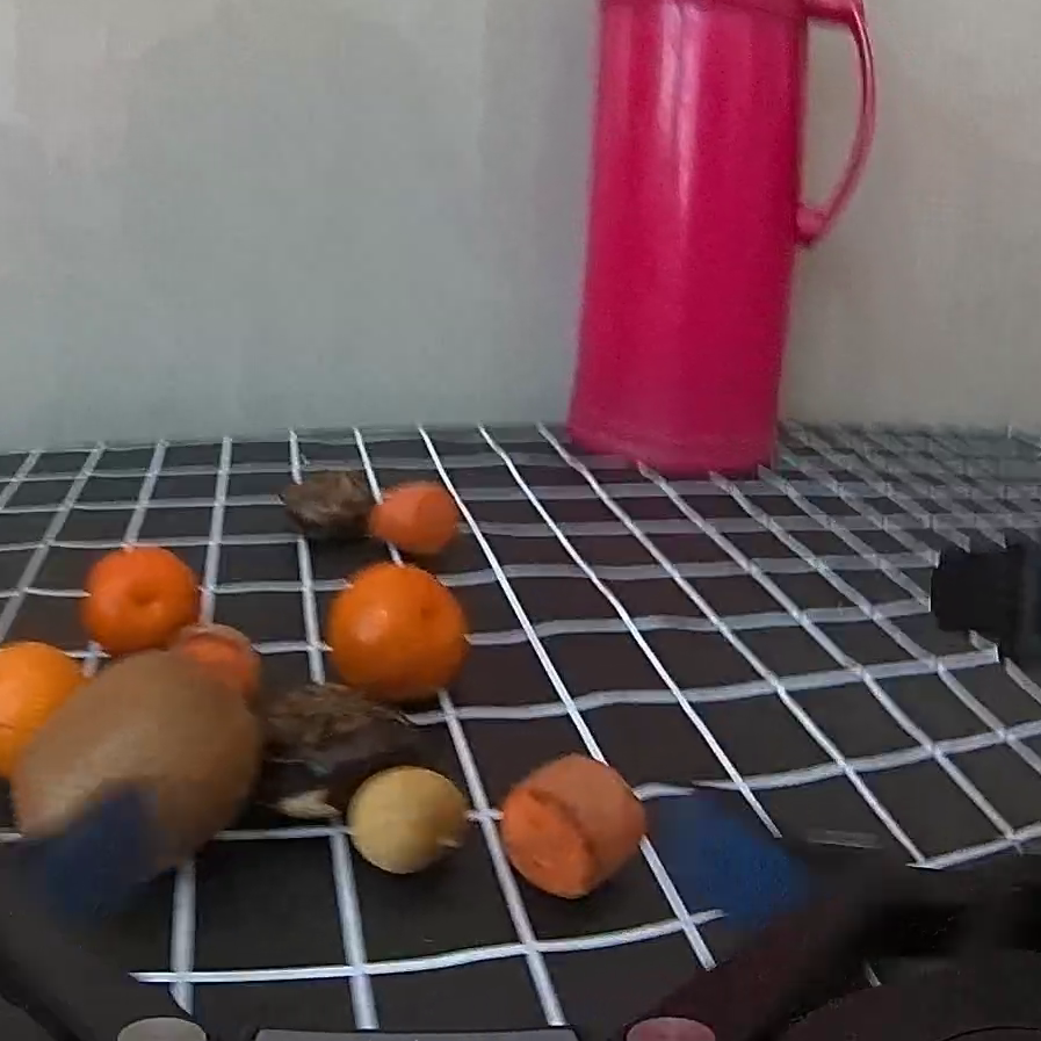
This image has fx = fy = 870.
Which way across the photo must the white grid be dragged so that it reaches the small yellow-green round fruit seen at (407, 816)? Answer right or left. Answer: Left
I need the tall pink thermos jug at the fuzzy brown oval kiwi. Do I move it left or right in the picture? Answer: Left
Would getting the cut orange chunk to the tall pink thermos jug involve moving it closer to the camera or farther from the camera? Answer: Farther
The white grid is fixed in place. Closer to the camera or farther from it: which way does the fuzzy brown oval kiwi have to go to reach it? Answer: Farther
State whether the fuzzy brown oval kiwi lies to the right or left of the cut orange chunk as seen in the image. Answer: Left
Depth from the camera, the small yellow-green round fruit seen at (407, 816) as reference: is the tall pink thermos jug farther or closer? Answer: Farther
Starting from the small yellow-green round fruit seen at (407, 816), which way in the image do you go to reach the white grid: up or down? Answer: Up
